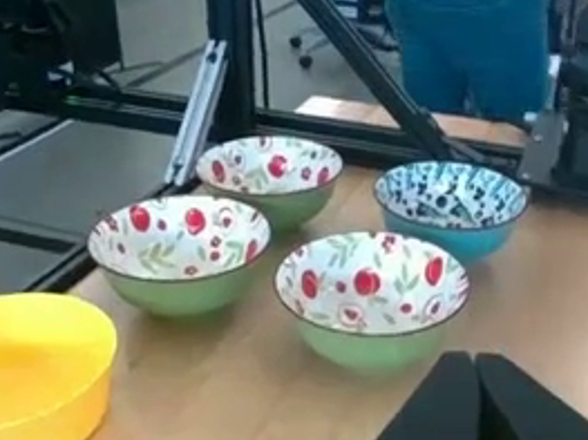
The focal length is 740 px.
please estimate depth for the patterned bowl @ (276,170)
66.8 cm
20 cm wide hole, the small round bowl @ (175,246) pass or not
Yep
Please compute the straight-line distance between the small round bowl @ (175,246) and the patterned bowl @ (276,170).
15.4 cm
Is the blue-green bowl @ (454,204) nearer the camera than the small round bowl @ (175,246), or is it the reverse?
The small round bowl
